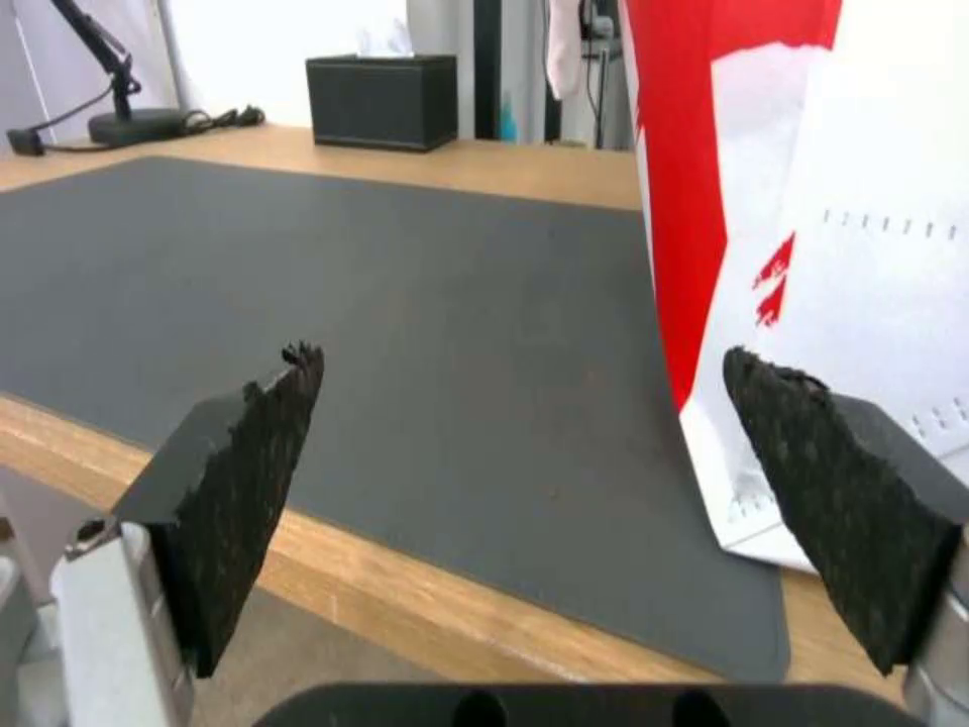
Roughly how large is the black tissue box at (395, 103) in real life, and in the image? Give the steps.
Real size ≈ 22.9 cm
Opposite edges: (310, 103), (456, 103)
Size in the image = 456 - 310 = 146 px
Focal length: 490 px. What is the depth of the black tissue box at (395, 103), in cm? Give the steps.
Distance = focal length · real size / size in the image = 490 · 22.9 / 146 = 76.9 cm
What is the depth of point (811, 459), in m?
0.099
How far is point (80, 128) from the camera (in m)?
1.078
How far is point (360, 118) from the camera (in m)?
0.745
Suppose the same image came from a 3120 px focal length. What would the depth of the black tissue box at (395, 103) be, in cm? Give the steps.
Distance = focal length · real size / size in the image = 3120 · 22.9 / 146 = 489.4 cm
